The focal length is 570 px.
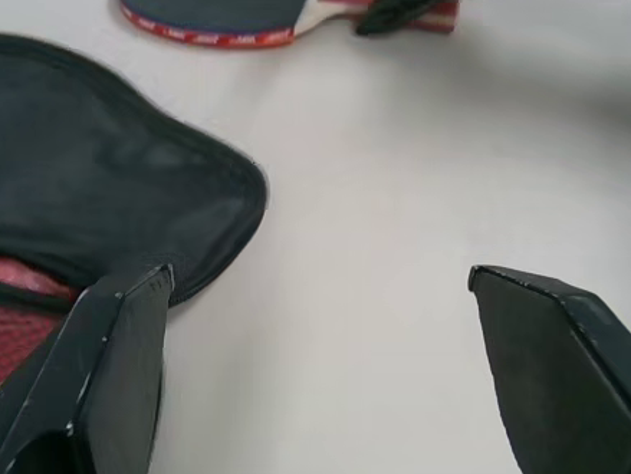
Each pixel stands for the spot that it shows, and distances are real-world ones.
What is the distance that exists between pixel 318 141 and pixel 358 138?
0.02m

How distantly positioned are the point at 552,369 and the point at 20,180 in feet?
0.87

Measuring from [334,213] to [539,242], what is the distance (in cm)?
10.0

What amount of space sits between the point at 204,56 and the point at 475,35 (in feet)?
0.62

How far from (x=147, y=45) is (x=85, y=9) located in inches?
2.72

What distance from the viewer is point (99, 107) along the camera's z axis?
1.017 ft

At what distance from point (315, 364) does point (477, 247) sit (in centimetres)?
10.1

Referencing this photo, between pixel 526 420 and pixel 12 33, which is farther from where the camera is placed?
pixel 12 33

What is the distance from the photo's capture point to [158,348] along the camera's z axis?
9.1 centimetres

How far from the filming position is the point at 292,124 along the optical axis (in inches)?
12.76

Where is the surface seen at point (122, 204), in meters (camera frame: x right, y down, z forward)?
(-0.092, -0.015, 0.265)

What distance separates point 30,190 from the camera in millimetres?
265

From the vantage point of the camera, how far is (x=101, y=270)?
23.2 centimetres

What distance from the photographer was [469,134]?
1.088ft

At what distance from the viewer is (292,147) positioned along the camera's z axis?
31.1cm

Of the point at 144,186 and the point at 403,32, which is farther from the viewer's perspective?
the point at 403,32

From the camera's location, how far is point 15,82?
0.32 metres

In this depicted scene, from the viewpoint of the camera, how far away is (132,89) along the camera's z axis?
0.32 metres

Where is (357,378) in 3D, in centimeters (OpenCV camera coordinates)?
(1.6, 5.5, 22.3)

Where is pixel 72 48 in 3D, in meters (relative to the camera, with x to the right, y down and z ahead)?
(-0.158, -0.124, 0.358)

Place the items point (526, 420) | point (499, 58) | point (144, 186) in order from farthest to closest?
point (499, 58)
point (144, 186)
point (526, 420)

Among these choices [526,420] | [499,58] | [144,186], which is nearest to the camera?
[526,420]

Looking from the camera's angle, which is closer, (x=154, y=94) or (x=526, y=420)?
(x=526, y=420)
